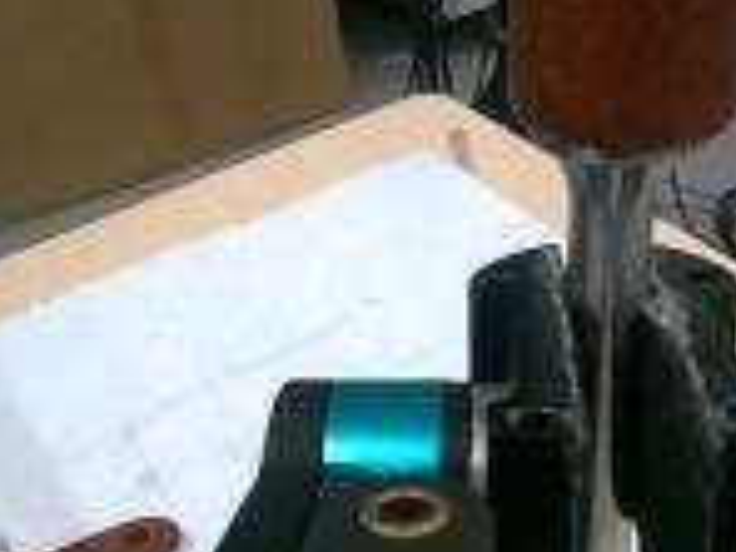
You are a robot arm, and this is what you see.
1. How far away does the spot at pixel (196, 116) sit from the point where this was shot? Answer in inches.
Approximately 83.4 inches.
2. Please report the distance between the lens and the spot at pixel (186, 509). Answer in inches.
Approximately 19.3 inches.
3. From this vantage point, how far off is the spot at pixel (455, 460)? Answer in inches.
Approximately 3.3 inches.
